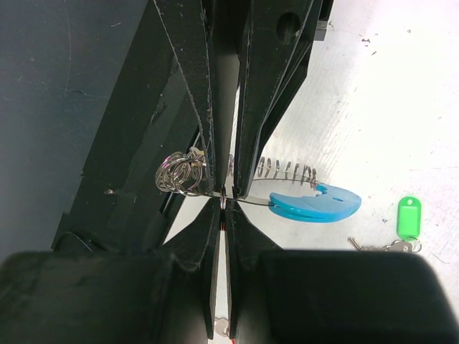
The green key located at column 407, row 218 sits 30.8 cm from the camera.
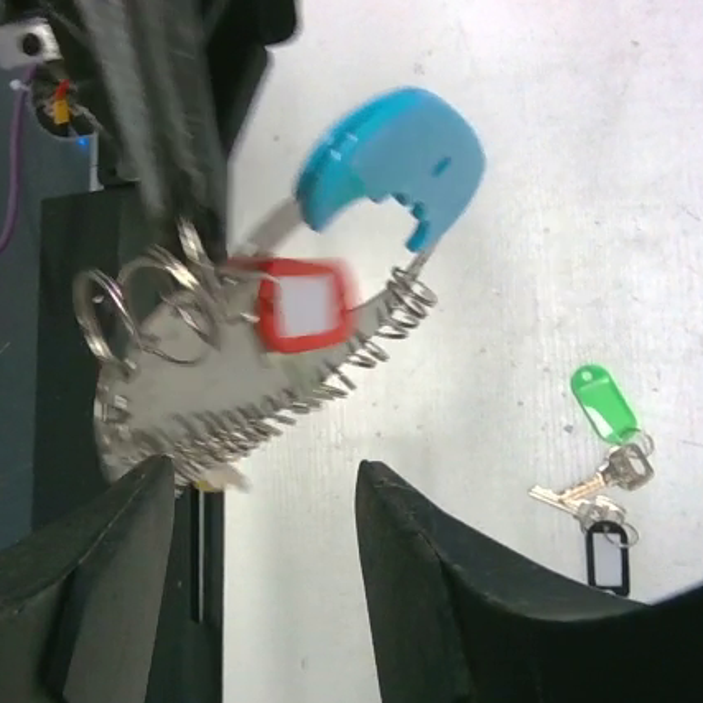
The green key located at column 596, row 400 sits 38.1 cm from the camera.
